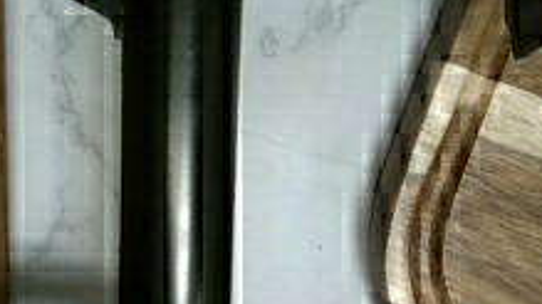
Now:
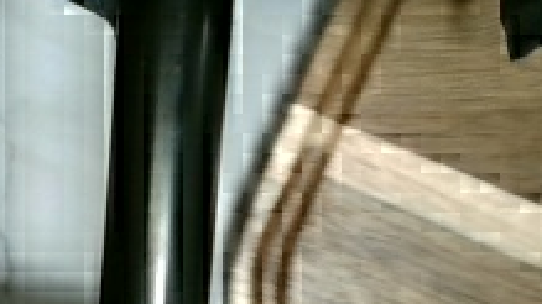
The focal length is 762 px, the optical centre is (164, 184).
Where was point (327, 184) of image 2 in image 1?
[482, 144]
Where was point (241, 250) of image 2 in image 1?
[395, 218]
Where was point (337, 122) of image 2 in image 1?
[490, 79]
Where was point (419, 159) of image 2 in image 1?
out of view
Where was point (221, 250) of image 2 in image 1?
[365, 219]
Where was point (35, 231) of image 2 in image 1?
hidden
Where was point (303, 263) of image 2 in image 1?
[457, 226]
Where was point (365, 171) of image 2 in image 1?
[520, 129]
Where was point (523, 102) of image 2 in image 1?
out of view
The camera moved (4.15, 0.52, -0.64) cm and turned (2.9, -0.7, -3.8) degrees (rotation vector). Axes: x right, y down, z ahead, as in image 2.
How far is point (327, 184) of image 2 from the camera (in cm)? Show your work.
Match in image 1: (482, 144)
Lens distortion: small
Without the rotation = (482, 144) rotated by (-2.9, 0.7, 3.8) degrees = (493, 204)
Shift in x = 493 - 327 = 166 px
Pixels from centre = 493 - 164 = 329 px
Depth = (focal length * move right - pixels from centre * move ahead) / shift = (762 * 4.15 - 329 * (-0.64)) / 166 = (3162.3 - (-210.56)) / 166 = 3372.86 / 166 = 20.3 cm
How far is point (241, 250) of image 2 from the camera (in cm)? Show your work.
Match in image 1: (395, 218)
Lens distortion: small
Without the rotation = (395, 218) rotated by (-2.9, 0.7, 3.8) degrees = (402, 273)
Shift in x = 402 - 241 = 161 px
Pixels from centre = 402 - 164 = 238 px
Depth = (focal length * move right - pixels from centre * move ahead) / shift = (762 * 4.15 - 238 * (-0.64)) / 161 = (3162.3 - (-152.32)) / 161 = 3314.62 / 161 = 20.6 cm
